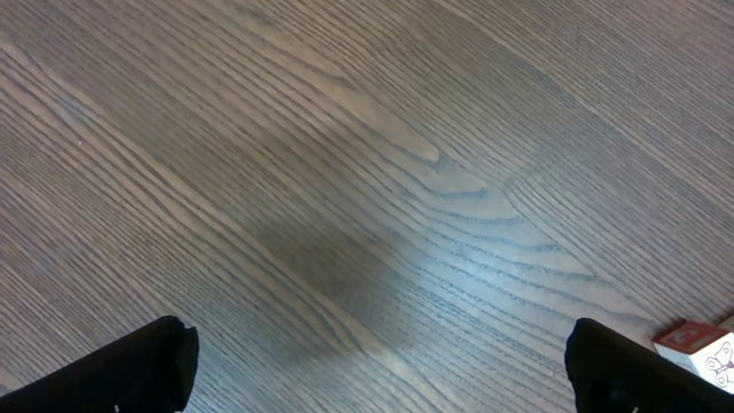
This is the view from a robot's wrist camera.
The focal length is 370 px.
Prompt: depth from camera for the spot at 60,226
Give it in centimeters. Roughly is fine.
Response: About 24 centimetres.

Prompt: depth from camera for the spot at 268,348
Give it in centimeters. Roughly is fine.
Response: About 24 centimetres.

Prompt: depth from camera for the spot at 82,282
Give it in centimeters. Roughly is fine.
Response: About 24 centimetres.

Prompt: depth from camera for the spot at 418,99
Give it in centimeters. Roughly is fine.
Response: About 26 centimetres.

